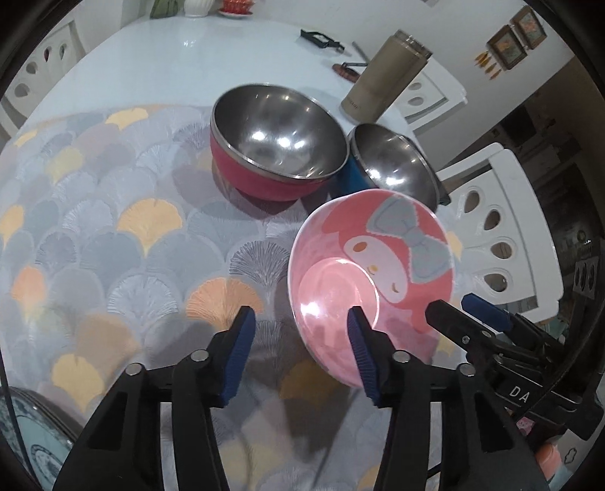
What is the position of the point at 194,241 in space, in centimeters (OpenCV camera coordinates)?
(-8.2, -0.8, 16.9)

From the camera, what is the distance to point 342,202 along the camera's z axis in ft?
0.515

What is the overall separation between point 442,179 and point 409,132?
0.127 meters

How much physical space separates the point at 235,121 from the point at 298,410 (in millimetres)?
247

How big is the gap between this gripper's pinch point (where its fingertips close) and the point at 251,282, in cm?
6.0

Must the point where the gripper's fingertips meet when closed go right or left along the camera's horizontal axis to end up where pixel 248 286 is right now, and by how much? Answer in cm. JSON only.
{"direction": "left", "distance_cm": 3.9}

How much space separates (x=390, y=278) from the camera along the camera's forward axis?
0.202m

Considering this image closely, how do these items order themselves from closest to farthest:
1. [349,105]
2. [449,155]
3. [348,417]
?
1. [348,417]
2. [349,105]
3. [449,155]

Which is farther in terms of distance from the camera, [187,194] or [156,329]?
[187,194]

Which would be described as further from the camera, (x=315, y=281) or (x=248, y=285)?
(x=315, y=281)

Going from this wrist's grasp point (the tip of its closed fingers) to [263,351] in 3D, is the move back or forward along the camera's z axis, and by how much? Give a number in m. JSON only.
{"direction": "forward", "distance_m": 0.030}

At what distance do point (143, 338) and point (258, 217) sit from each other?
0.136m

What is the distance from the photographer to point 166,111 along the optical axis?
0.646 feet

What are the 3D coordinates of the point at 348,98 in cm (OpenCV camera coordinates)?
(8.0, -25.3, 31.5)

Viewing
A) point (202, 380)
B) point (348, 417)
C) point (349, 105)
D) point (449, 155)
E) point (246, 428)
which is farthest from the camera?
point (449, 155)

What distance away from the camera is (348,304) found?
0.653 ft

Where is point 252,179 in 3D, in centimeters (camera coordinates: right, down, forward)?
(-3.3, -5.1, 15.5)

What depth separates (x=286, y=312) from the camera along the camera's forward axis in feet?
0.583

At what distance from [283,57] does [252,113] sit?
334mm

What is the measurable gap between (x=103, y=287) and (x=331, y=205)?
7.06 inches

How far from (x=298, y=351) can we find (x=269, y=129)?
201 millimetres

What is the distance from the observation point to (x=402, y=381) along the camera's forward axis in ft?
0.202

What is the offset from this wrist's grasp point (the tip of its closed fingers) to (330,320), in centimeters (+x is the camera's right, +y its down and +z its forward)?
(2.6, 2.2, 5.8)

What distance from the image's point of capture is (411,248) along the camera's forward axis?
0.185 meters

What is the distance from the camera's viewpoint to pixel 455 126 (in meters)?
1.003

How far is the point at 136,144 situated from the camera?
0.562 ft

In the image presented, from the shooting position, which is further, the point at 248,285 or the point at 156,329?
the point at 248,285
